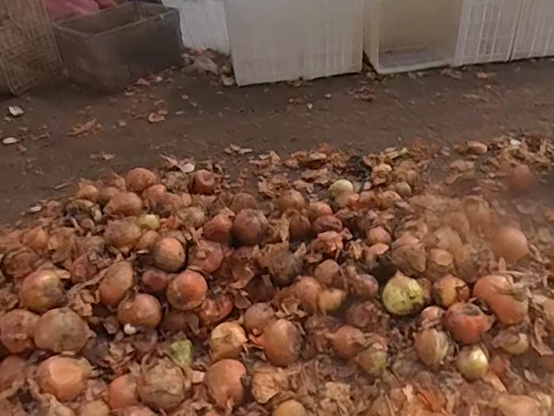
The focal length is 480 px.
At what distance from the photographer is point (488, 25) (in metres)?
2.467

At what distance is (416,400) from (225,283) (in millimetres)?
483

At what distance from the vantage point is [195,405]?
891 millimetres

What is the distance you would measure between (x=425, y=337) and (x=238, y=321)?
39.9cm

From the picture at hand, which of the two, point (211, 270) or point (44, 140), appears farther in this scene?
point (44, 140)

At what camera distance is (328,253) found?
44.81 inches

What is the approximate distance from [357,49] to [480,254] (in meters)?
1.772

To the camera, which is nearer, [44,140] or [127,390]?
[127,390]

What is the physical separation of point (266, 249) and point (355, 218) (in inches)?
12.71

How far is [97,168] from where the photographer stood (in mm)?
1978

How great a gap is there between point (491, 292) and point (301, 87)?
187.3cm

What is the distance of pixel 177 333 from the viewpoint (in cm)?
106.5

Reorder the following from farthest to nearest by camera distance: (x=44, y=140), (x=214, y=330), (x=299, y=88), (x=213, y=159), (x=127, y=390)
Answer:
(x=299, y=88) > (x=44, y=140) > (x=213, y=159) > (x=214, y=330) > (x=127, y=390)

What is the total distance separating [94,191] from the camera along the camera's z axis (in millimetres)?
1488

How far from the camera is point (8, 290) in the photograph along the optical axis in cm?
118.7

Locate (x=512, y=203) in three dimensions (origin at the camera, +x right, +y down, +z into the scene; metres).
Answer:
(0.716, -0.014, 1.440)

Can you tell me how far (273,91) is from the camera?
2536 mm

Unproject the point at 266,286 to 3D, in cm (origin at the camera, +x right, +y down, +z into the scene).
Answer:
(-2.2, 17.7, 110.9)

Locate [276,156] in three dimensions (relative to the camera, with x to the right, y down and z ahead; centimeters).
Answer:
(0.0, -19.3, 180.2)

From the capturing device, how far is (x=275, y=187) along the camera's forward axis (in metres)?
1.609

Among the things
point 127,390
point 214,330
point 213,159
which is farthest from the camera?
point 213,159

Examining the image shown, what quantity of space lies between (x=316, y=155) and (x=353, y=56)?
1.021 metres

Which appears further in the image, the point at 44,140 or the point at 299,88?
the point at 299,88
